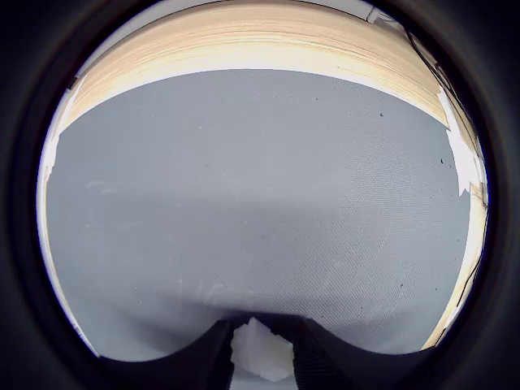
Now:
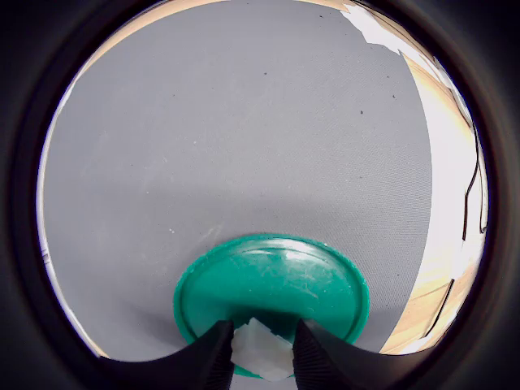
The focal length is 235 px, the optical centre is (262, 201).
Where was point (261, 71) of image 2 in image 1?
[398, 283]
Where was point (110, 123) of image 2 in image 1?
hidden
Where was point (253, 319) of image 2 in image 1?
on the gripper
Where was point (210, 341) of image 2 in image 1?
on the gripper
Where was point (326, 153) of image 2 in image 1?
[410, 325]
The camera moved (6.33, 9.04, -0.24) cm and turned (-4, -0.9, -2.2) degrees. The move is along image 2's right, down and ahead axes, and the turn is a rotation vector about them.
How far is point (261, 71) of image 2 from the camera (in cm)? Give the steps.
Same point in image 1: (398, 283)
Lens distortion: too large to triangulate
Estimated depth ≈ 8.2 cm
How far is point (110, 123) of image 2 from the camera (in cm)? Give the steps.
Same point in image 1: hidden, so can't triangulate
Estimated depth ≈ 8.6 cm
